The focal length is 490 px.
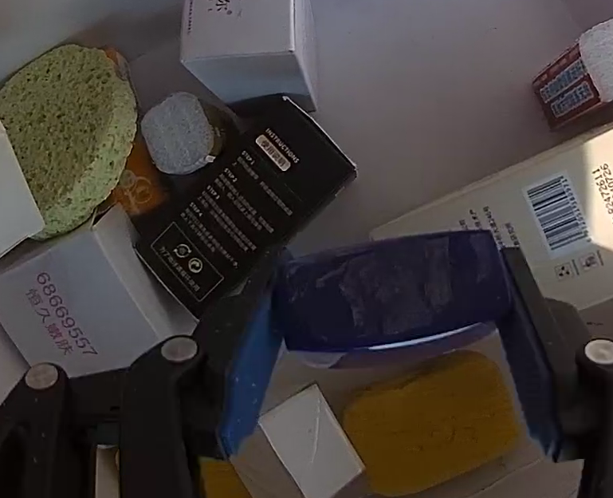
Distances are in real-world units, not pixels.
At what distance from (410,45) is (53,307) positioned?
18.8 cm

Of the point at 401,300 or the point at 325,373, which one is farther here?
the point at 325,373

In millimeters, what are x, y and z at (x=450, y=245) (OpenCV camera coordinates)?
(31, 0, 103)

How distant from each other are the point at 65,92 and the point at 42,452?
0.480 ft

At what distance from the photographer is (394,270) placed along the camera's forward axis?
10.4 cm

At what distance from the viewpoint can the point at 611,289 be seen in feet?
0.43

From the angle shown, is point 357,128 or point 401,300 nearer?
point 401,300

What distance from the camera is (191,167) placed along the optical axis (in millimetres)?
173

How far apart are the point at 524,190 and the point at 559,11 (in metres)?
0.12

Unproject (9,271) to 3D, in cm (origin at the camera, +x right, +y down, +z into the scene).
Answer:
(-11.5, 1.6, 16.5)

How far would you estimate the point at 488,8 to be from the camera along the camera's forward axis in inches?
7.78

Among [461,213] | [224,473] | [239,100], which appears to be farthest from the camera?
[224,473]

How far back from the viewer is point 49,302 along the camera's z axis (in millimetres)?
168

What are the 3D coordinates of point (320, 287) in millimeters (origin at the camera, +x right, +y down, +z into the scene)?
(3, 8, 107)

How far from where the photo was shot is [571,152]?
0.411 feet

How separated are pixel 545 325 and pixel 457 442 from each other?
4.72 inches

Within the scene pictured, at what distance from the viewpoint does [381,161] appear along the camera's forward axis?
0.21 m

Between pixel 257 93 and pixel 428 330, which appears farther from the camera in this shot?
pixel 257 93

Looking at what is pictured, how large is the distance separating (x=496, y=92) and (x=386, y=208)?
0.239 feet

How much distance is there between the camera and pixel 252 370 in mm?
93

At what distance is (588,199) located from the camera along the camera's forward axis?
0.415 feet

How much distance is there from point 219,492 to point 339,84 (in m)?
0.19

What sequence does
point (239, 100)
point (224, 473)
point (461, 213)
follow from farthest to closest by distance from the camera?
point (224, 473) > point (239, 100) > point (461, 213)
